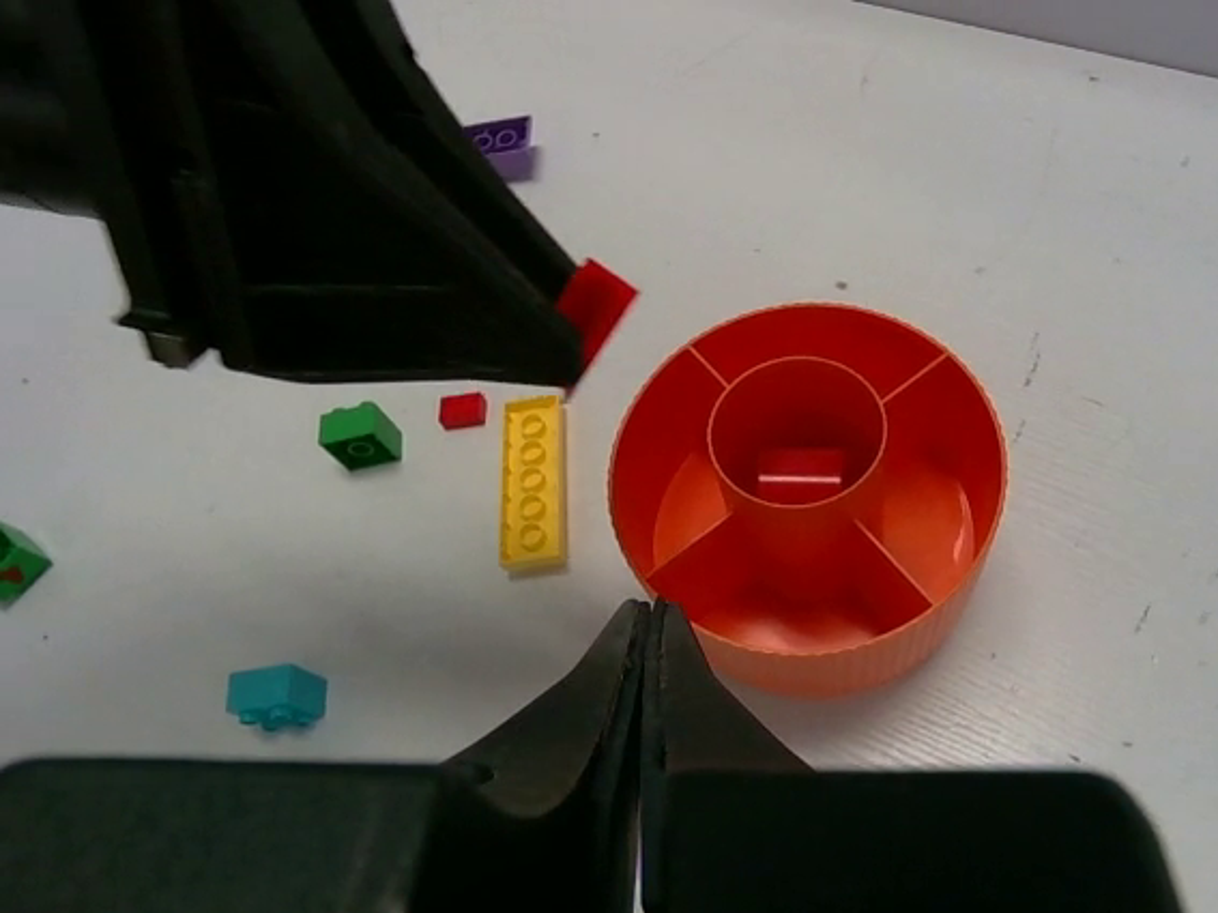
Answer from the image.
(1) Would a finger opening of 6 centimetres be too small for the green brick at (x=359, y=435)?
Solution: nope
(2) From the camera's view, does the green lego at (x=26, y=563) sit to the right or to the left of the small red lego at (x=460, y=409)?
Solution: left
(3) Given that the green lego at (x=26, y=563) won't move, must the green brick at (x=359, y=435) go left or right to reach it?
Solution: left
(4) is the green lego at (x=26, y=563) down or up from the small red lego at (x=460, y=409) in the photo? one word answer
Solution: down
